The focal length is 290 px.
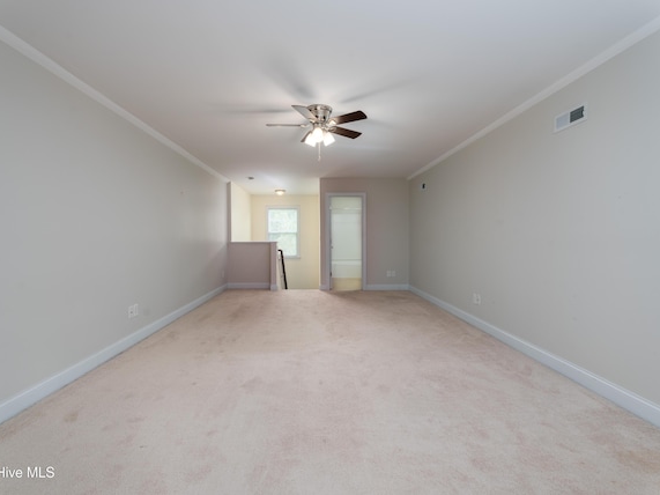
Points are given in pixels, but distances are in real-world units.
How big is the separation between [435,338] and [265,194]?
6.47m

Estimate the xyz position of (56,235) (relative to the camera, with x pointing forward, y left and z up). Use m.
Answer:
(2.08, 2.01, 0.09)

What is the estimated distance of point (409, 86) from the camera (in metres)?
2.50

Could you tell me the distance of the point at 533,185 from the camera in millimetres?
2799

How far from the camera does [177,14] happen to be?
1.66 m

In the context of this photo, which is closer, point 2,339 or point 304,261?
point 2,339

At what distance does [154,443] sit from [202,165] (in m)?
4.24

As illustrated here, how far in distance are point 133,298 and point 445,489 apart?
310 centimetres

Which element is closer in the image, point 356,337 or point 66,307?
point 66,307

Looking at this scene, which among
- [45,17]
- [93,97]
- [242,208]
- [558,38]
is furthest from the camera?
[242,208]

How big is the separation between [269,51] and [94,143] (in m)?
1.74

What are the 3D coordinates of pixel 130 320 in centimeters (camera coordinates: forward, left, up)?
(293, 205, -75)

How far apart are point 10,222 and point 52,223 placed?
0.30 m

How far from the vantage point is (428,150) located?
4.35 meters

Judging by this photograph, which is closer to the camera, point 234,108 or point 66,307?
point 66,307

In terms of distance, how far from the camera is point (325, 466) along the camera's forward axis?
143 centimetres

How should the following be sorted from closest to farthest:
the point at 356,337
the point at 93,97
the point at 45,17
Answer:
the point at 45,17 → the point at 93,97 → the point at 356,337

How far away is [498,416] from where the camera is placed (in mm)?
1864

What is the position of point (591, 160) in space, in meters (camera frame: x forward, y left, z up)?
(2.24, -1.91, 0.64)

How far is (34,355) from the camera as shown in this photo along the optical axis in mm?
1893

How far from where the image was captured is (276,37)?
188 centimetres

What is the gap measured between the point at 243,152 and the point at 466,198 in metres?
3.16

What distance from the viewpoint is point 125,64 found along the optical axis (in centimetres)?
209
